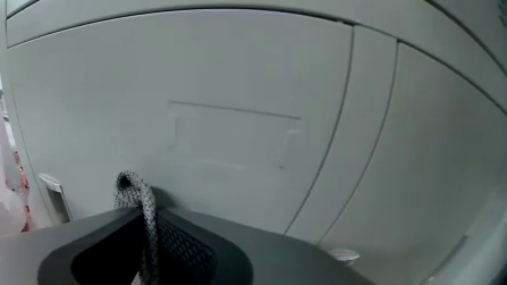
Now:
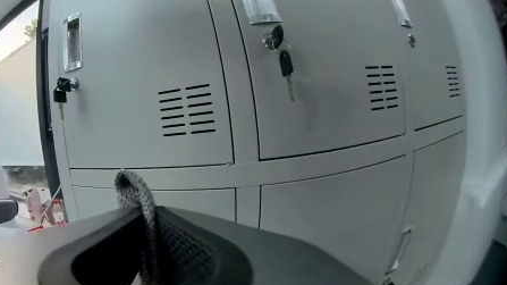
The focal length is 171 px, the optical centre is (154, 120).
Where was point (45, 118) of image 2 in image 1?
hidden
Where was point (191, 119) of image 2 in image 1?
out of view
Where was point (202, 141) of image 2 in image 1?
out of view
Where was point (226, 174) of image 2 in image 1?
out of view
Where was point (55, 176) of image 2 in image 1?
hidden
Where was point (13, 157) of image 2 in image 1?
hidden
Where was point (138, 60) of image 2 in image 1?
out of view
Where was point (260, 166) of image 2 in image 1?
out of view
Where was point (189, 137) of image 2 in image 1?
out of view
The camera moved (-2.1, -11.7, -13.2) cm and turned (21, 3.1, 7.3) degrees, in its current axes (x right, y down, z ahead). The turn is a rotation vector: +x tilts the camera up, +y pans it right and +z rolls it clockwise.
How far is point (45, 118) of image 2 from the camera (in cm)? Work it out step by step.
Same point in image 1: hidden, so can't triangulate
Depth ≈ 124.8 cm
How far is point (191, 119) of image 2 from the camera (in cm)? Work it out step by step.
Same point in image 1: out of view, so can't triangulate
Depth ≈ 21.1 cm
